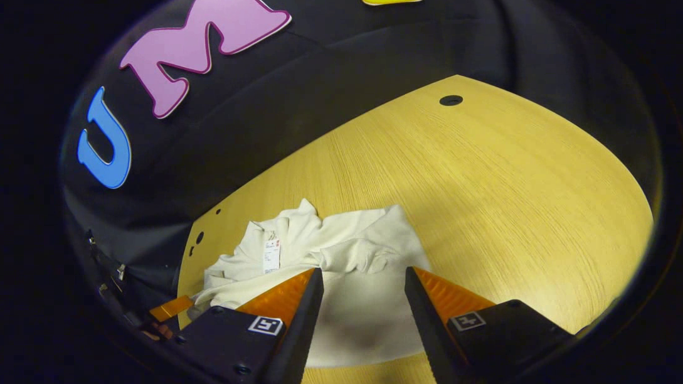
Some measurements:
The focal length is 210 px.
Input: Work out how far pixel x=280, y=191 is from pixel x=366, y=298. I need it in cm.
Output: 33.9 cm
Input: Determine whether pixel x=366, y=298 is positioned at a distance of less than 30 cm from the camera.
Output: yes
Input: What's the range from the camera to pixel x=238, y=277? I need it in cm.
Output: 31.2 cm
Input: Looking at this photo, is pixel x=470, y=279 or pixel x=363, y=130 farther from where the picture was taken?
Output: pixel x=363, y=130
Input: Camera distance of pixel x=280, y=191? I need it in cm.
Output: 45.2 cm
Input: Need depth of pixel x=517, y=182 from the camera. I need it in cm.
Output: 18.5 cm
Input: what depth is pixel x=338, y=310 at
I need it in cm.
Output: 19.1 cm
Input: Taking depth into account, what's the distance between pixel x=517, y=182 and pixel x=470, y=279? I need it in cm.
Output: 15.3 cm
